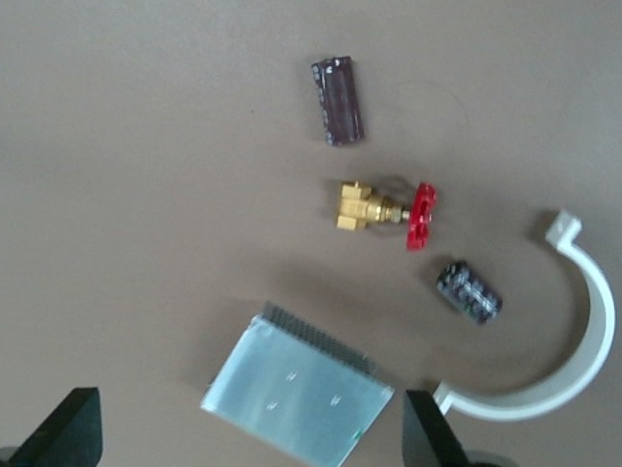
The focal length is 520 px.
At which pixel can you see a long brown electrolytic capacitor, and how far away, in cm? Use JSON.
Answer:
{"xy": [338, 101], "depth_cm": 37.7}

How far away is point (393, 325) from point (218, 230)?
0.557 feet

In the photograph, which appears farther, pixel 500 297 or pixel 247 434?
pixel 247 434

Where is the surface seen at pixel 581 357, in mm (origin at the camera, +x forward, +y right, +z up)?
(436, 223, -102)

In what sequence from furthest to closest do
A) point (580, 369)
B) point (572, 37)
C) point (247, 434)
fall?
point (247, 434), point (580, 369), point (572, 37)

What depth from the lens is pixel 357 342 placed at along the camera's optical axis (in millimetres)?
451

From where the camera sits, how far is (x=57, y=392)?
1.554ft

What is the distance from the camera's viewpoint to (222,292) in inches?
17.38

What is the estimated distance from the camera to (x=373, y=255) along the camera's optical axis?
0.429 metres

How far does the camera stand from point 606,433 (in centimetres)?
46.6

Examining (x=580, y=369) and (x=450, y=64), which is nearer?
(x=450, y=64)

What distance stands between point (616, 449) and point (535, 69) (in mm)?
340

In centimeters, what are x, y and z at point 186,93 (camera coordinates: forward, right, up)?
(39.7, -9.8, 11.0)

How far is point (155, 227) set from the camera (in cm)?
42.7

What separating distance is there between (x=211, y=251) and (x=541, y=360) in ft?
0.973

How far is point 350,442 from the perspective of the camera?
1.423 ft

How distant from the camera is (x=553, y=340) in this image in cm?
44.5

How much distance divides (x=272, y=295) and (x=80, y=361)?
19.3 cm
